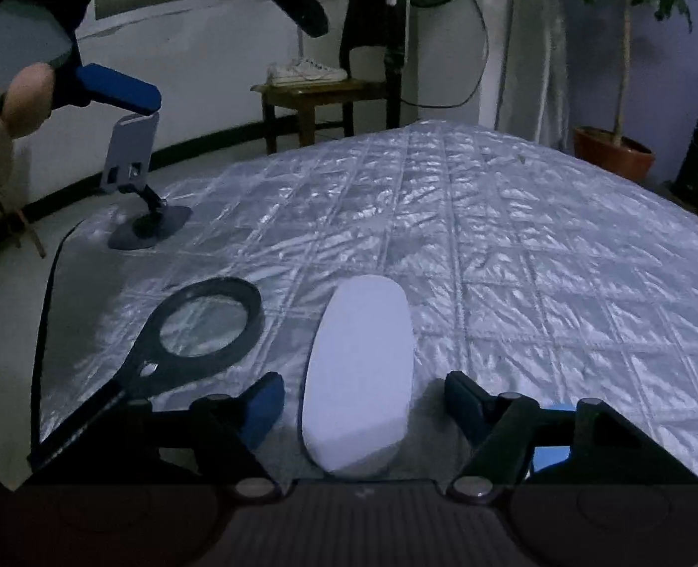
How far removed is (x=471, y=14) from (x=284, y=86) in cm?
63.7

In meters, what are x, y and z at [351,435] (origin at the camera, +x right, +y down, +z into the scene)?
(0.001, 0.062, 0.144)

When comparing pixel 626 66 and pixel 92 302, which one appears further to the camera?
pixel 626 66

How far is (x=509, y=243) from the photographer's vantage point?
270 millimetres

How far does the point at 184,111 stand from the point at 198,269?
2.19m

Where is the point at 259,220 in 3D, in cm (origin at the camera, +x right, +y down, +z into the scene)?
(-7.8, -5.5, 31.7)

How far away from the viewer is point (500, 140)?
1.704 ft

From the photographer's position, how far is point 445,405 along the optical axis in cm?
15.4

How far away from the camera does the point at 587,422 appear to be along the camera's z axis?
0.07m

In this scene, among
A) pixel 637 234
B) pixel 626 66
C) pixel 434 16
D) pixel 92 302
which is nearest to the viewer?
pixel 92 302

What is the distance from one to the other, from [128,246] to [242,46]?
7.152ft

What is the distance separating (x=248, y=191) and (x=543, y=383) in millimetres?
332

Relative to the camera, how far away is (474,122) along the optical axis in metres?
1.03

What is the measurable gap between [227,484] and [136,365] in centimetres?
15.3

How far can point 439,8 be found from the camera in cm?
91.2

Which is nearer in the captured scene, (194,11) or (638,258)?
(638,258)

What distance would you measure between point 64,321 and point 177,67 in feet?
7.20

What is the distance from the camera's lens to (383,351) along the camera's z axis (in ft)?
0.58

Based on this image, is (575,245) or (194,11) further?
(194,11)

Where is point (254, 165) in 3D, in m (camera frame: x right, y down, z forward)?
(-0.122, -0.152, 0.452)

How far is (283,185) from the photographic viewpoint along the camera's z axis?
1.262ft

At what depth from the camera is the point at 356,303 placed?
8.08 inches

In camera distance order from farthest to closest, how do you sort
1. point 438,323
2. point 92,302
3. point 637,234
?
1. point 637,234
2. point 92,302
3. point 438,323
